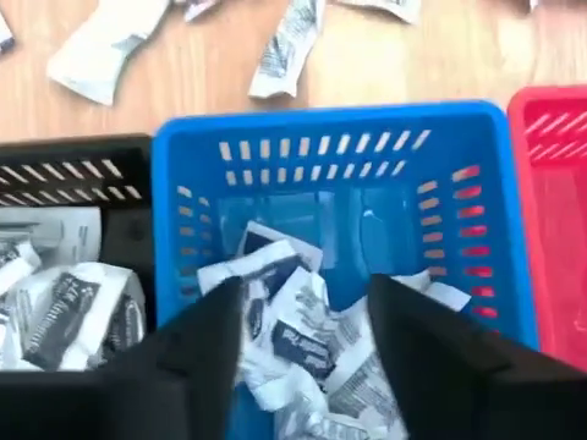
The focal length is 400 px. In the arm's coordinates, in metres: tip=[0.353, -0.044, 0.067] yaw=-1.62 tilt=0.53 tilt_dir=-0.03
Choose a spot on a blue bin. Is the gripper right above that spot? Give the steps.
Blue bin: pixel (349, 159)
Going straight down, the gripper lands at: (293, 290)
Error right in the image ≈ 0.021 m
Error up in the image ≈ 0.049 m
Image right, in the arm's axes = (cos(yaw), sin(yaw)) = (cos(-1.62), sin(-1.62)) = (-0.049, -0.999)
Image up, in the arm's axes = (-sin(yaw), cos(yaw)) = (0.999, -0.049)
Move = error right × image right + error up × image up = 0.021 × (-0.049, -0.999) + 0.049 × (0.999, -0.049) = (0.048, -0.023) m
Goal = tip + move = (0.353, -0.044) + (0.048, -0.023) = (0.401, -0.067) m
Distance to move = √(0.048² + (-0.023)²) = 0.053 m
Lined up (within 0.02 m)? 0.053 ≥ 0.02, so no
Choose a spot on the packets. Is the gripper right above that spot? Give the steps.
Packets: pixel (294, 333)
Going straight down, the gripper lands at: (293, 290)
Error right in the image ≈ 0.000 m
Error up in the image ≈ -0.016 m
Image right, in the arm's axes = (cos(yaw), sin(yaw)) = (cos(-1.62), sin(-1.62)) = (-0.049, -0.999)
Image up, in the arm's axes = (-sin(yaw), cos(yaw)) = (0.999, -0.049)
Move = error right × image right + error up × image up = 0.000 × (-0.049, -0.999) + (-0.016) × (0.999, -0.049) = (-0.016, 0.001) m
Goal = tip + move = (0.353, -0.044) + (-0.016, 0.001) = (0.337, -0.043) m
Distance to move = √((-0.016)² + 0.001²) = 0.016 m
Lined up (within 0.02 m)? 0.016 < 0.02, so yes
